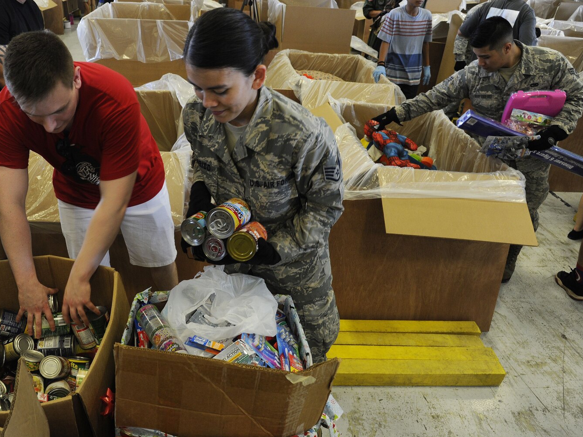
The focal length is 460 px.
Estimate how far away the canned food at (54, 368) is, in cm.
125.1
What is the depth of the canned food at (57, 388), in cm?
120.2
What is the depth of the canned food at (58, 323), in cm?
138.0
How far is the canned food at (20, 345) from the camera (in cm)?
131.8
